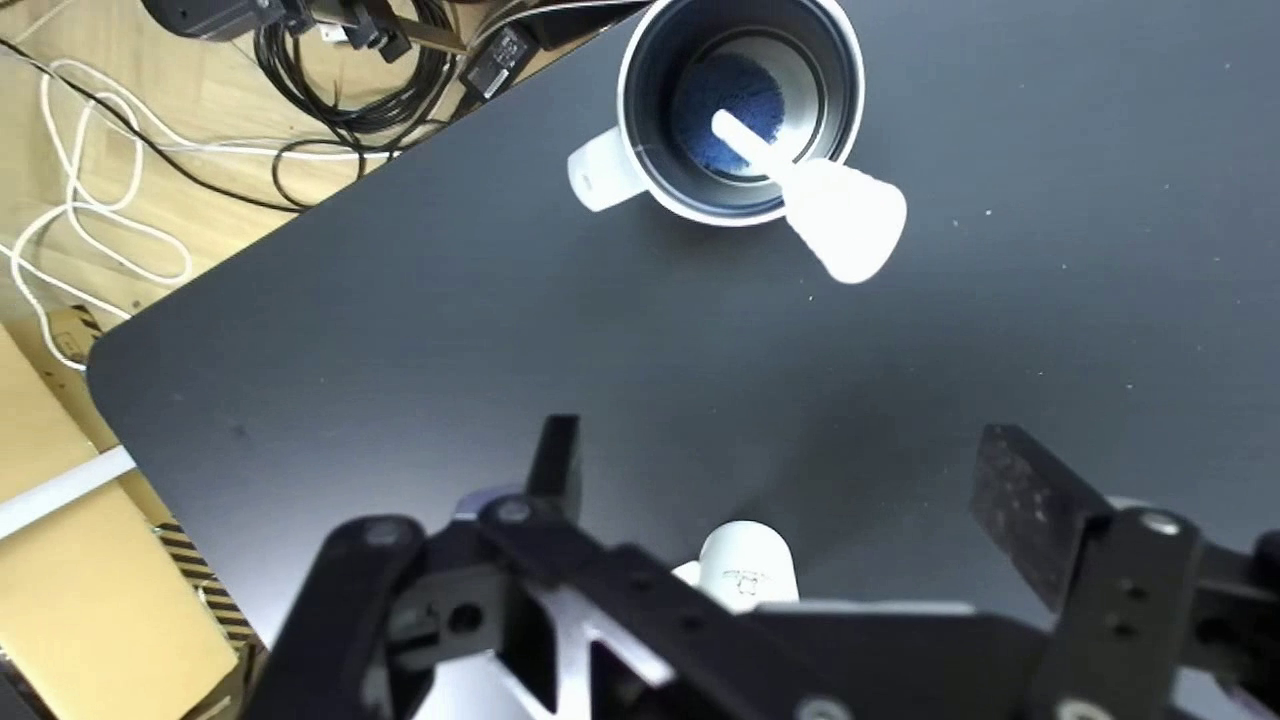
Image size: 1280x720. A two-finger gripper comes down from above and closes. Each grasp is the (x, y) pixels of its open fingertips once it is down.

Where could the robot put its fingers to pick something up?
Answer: [[788, 256], [901, 161]]

